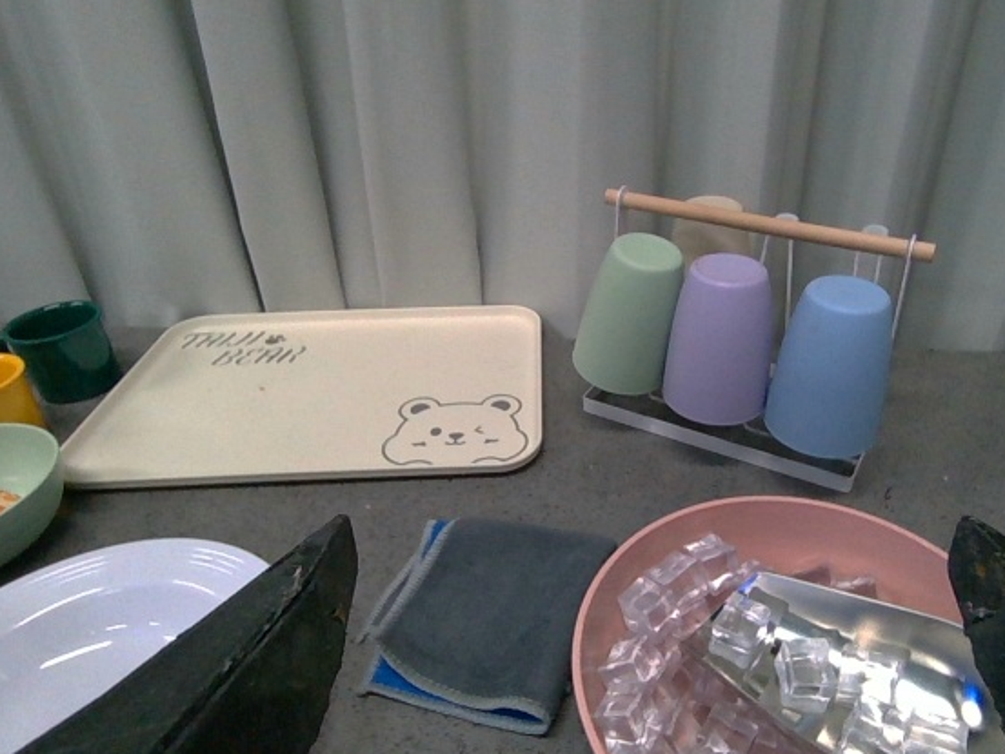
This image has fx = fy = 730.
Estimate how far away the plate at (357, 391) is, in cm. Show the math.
Real size ~ 38.3 cm
Edges: (100, 404), (540, 387)
Size in the image = sqrt((540 - 100)**2 + (404 - 387)**2) = 440 px
Depth = focal length * real size / size in the image = 730 * 38.3 / 440 = 63.5 cm
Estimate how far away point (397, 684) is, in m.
0.387
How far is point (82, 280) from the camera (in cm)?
75.5
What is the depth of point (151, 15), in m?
0.598
